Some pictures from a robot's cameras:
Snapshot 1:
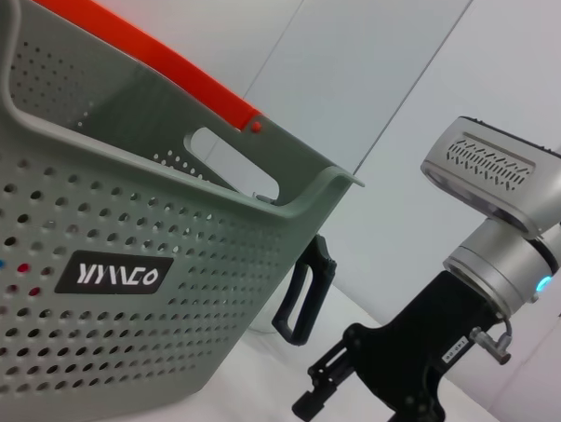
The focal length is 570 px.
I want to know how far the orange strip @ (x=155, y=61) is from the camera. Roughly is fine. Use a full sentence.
The orange strip @ (x=155, y=61) sits 495 mm from the camera.

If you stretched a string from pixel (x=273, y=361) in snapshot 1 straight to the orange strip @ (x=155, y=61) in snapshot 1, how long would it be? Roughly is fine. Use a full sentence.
Measured point to point, pixel (x=273, y=361) in snapshot 1 and the orange strip @ (x=155, y=61) in snapshot 1 are 294 mm apart.

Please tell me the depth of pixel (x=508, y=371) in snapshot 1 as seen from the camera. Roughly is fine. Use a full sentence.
Looking through the camera, pixel (x=508, y=371) in snapshot 1 is about 856 mm away.

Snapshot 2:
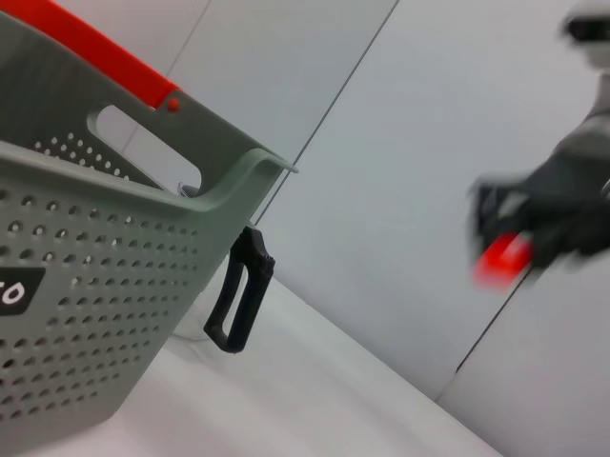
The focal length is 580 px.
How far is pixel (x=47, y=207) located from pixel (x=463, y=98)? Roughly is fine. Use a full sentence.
Taking depth into account, pixel (x=47, y=207) and pixel (x=463, y=98) are 748 mm apart.

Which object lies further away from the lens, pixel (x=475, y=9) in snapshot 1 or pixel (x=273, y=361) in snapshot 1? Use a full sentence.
Between pixel (x=475, y=9) in snapshot 1 and pixel (x=273, y=361) in snapshot 1, the greater distance from the camera belongs to pixel (x=475, y=9) in snapshot 1.

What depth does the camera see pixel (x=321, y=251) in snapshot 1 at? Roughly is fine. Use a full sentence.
Measured from the camera, pixel (x=321, y=251) in snapshot 1 is 549 mm away.

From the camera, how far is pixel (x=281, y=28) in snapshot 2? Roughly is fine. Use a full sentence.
The estimated depth of pixel (x=281, y=28) in snapshot 2 from the camera is 688 mm.

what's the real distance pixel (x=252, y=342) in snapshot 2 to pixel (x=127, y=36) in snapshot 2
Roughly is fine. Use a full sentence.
The vector from pixel (x=252, y=342) in snapshot 2 to pixel (x=127, y=36) in snapshot 2 has a length of 326 mm.

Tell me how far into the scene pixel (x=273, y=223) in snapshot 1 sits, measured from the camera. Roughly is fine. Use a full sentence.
Pixel (x=273, y=223) in snapshot 1 has a depth from the camera of 323 mm.

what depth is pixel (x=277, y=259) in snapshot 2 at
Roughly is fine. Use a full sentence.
From the lens, pixel (x=277, y=259) in snapshot 2 is about 954 mm away.

